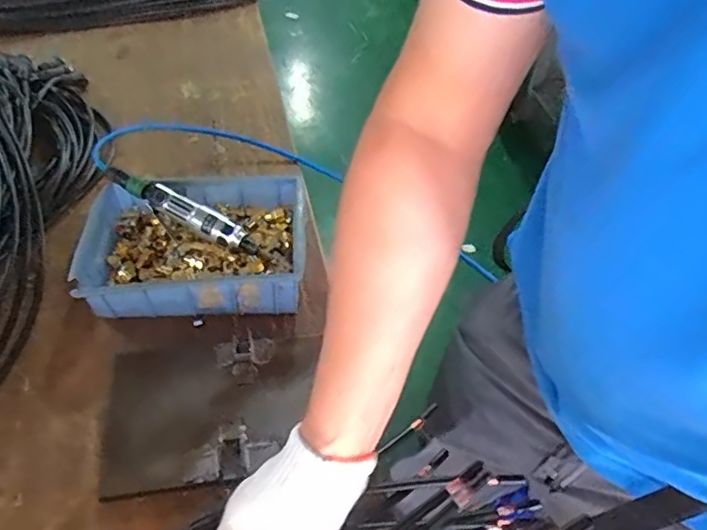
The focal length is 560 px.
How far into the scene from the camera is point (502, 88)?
1.252 ft

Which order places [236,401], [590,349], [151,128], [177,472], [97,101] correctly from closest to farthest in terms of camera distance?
[590,349]
[177,472]
[236,401]
[151,128]
[97,101]

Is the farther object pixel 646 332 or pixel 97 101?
pixel 97 101

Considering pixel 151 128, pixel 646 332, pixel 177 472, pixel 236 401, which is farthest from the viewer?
pixel 151 128

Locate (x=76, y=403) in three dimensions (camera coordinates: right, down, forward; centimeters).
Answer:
(-33.9, 17.0, 63.4)

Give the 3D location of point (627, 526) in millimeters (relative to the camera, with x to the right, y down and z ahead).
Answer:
(205, 200, 448)

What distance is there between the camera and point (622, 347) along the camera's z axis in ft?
1.07

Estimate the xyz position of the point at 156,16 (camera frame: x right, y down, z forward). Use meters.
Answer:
(-0.500, -0.627, 1.370)

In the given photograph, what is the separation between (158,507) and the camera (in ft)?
1.79

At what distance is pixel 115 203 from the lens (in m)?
0.78

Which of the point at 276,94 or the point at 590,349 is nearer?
the point at 590,349

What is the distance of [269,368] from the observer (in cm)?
66.5

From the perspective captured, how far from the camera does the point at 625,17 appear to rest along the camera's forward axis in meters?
0.25

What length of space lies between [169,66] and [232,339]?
81.7cm

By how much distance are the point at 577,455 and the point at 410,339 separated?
0.22 meters

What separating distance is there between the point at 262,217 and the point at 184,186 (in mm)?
127

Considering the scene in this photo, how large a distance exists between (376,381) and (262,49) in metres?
1.04

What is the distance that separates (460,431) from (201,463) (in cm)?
31.0

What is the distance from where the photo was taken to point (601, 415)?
1.343 ft

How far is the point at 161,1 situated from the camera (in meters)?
1.39

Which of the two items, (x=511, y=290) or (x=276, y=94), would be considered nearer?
(x=511, y=290)

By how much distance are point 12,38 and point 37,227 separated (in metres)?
0.74

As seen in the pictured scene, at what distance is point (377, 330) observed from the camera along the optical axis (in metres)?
0.39
